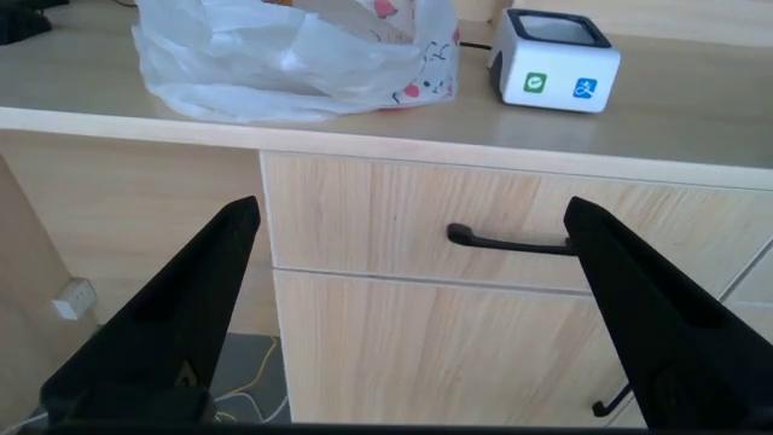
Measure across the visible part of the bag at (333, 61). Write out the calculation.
Actual size ≈ 29.0 cm
Endpoints: (139, 61), (458, 61)
Size in pixels = 458 - 139 = 319 px
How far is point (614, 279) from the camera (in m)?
0.10
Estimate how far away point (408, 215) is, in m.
0.35
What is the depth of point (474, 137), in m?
0.31
